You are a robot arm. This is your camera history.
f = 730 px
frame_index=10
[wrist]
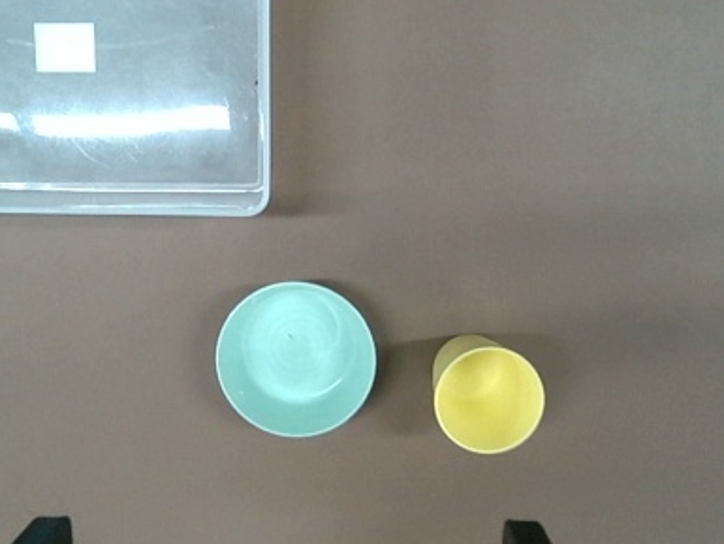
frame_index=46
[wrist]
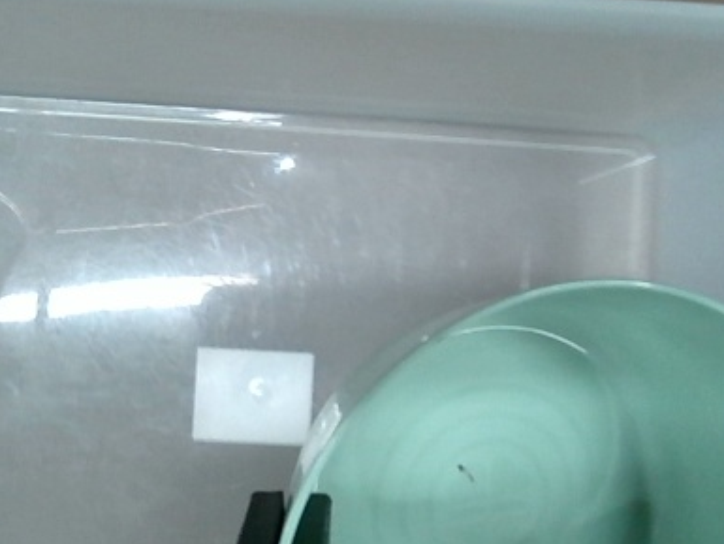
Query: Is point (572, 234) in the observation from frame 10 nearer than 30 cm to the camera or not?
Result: no
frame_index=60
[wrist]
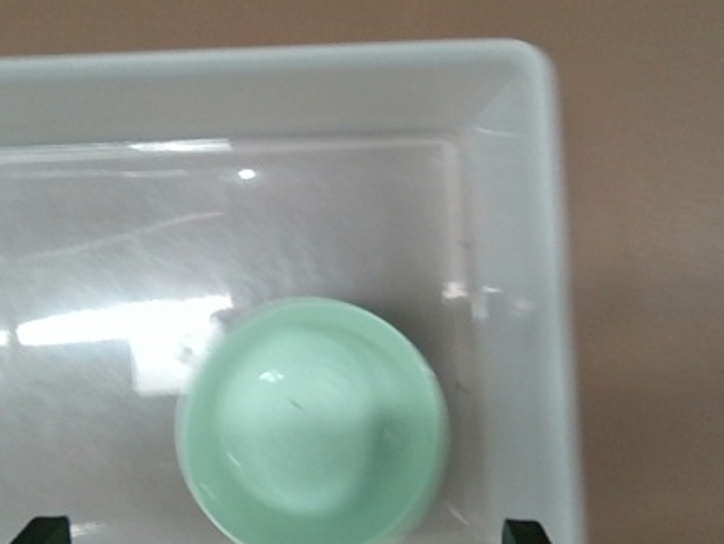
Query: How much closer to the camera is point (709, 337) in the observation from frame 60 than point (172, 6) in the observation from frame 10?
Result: 14.4 cm
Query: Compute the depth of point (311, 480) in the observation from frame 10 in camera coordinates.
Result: approximately 60.1 cm
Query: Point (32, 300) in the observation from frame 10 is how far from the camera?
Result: approximately 57.0 cm
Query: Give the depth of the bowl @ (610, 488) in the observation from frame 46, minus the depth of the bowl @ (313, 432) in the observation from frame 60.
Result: -17.9 cm
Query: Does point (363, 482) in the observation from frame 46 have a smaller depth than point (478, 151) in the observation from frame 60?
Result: yes
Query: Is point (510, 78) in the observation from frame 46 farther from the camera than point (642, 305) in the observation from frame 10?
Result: no
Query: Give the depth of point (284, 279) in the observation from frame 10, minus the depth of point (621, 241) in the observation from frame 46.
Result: 28.1 cm
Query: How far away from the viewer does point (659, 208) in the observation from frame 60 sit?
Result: approximately 40.0 cm
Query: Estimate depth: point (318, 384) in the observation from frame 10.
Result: approximately 58.6 cm
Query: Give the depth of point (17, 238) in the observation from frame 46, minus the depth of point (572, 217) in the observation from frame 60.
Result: -11.9 cm
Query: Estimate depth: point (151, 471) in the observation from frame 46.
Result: approximately 27.6 cm
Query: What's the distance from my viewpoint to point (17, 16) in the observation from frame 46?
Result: approximately 20.3 cm
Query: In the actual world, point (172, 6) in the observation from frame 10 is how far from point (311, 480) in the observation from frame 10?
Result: approximately 38.9 cm
